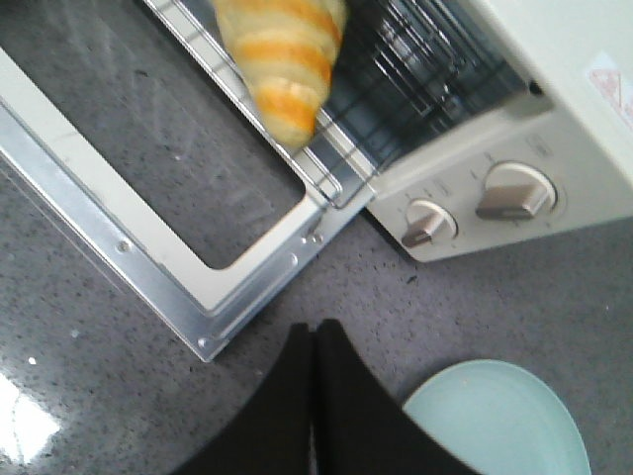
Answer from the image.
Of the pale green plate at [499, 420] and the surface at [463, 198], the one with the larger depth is the pale green plate at [499, 420].
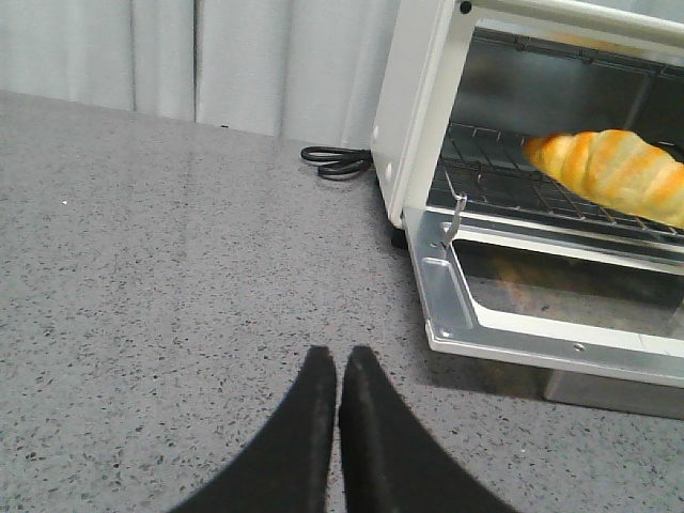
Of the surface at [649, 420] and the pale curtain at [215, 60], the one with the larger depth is the pale curtain at [215, 60].
